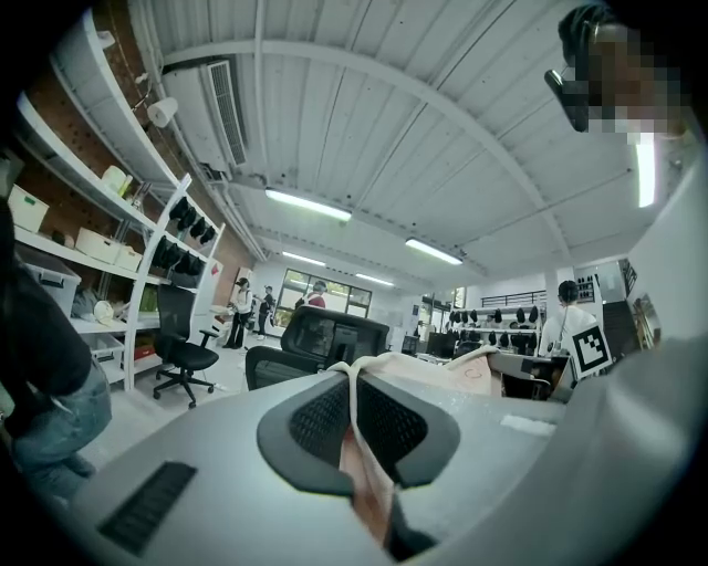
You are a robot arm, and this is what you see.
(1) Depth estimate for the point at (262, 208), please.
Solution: 3055 mm
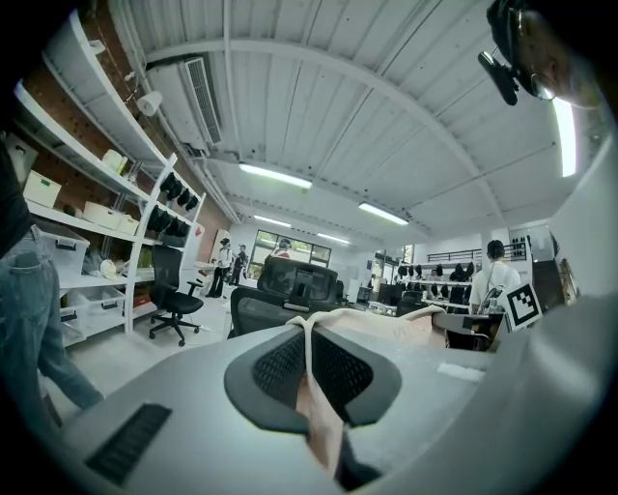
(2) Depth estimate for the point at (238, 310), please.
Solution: 506 mm
